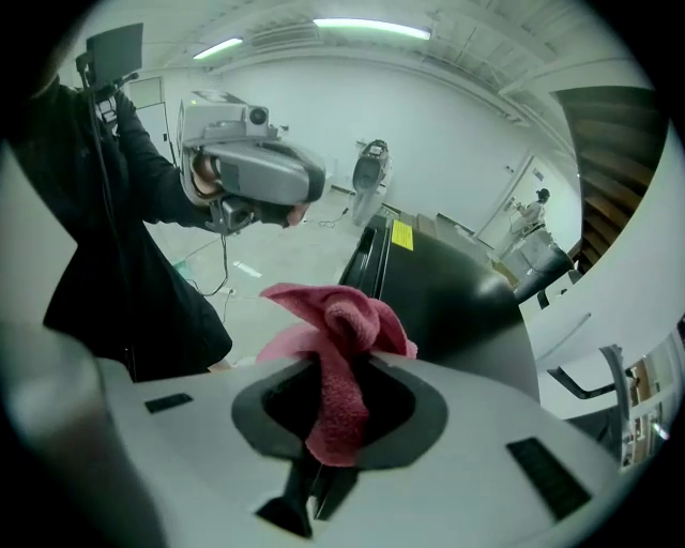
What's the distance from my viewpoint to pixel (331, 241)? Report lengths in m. 2.238m
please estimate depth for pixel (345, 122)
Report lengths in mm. 2393mm
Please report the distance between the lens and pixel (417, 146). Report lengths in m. 2.285m
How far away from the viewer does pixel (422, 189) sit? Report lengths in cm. 278.3cm
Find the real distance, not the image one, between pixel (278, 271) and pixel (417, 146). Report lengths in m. 3.093m
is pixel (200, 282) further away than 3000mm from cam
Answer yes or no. no
